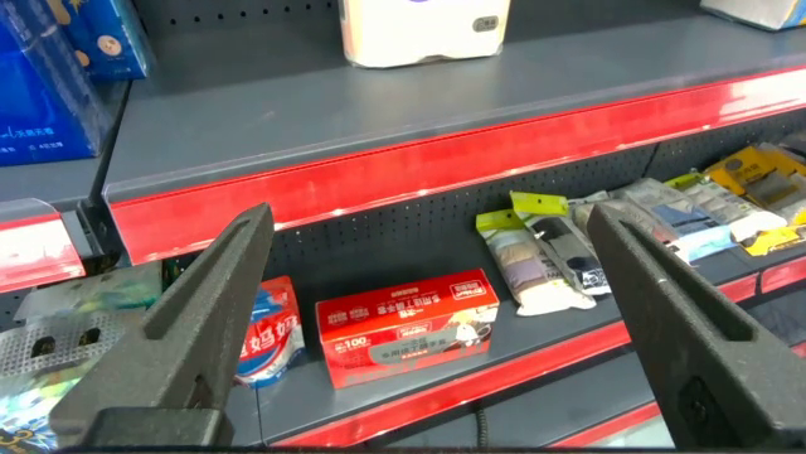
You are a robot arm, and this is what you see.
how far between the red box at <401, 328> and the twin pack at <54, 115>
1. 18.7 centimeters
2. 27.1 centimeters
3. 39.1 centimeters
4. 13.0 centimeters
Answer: 3
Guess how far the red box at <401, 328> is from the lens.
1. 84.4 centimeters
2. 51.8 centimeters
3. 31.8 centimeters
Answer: 2
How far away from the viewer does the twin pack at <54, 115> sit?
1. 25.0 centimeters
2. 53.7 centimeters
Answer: 1
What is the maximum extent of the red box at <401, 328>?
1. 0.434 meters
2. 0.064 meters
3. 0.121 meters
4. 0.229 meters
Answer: 4
